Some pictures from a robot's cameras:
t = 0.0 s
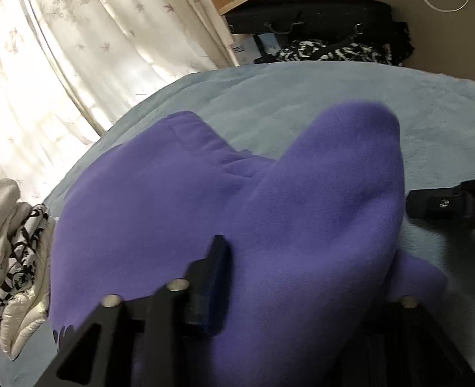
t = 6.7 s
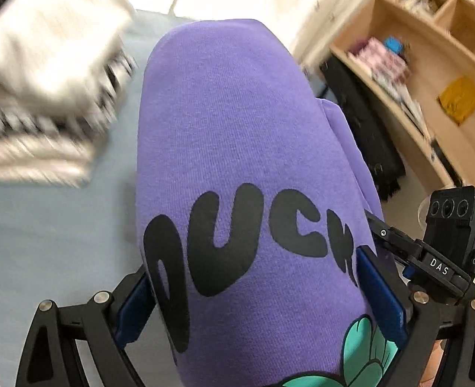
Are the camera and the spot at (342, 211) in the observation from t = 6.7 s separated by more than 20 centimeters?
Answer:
No
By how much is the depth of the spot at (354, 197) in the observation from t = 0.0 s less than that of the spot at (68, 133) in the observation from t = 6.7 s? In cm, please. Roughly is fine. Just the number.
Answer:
19
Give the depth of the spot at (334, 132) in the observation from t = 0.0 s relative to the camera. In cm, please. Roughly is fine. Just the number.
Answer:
9
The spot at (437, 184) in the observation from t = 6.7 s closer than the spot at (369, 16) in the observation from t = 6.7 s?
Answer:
Yes
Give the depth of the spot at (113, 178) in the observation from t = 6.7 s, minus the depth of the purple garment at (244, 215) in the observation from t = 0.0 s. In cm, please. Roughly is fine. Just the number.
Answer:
21
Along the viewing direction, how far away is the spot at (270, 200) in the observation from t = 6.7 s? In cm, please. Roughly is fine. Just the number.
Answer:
9
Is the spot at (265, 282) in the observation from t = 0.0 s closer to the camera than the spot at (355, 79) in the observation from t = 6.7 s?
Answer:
Yes
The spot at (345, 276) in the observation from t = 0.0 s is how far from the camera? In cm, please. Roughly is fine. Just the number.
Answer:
6
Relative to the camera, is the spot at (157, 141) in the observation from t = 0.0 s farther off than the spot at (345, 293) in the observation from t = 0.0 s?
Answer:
Yes
